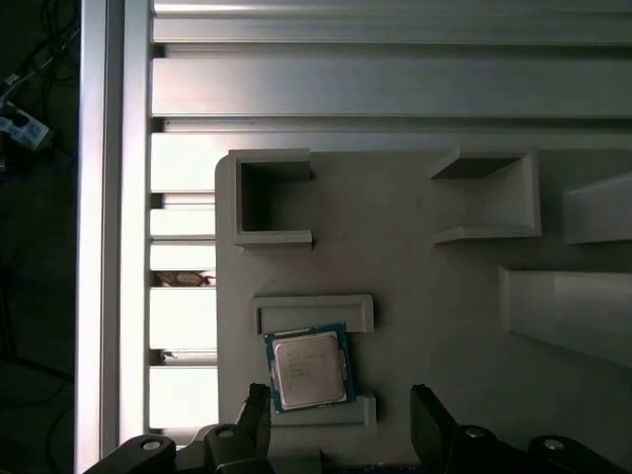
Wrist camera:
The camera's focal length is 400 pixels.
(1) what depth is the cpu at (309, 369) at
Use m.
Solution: Looks like 0.182 m.
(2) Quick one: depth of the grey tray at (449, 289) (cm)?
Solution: Around 19.8 cm.
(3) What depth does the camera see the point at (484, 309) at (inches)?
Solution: The point at (484, 309) sits about 7.8 in away.
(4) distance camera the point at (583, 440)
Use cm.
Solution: Close to 19.5 cm.
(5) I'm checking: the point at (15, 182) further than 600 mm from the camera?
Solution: Yes
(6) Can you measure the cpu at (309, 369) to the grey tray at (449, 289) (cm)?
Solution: Looks like 7.9 cm.
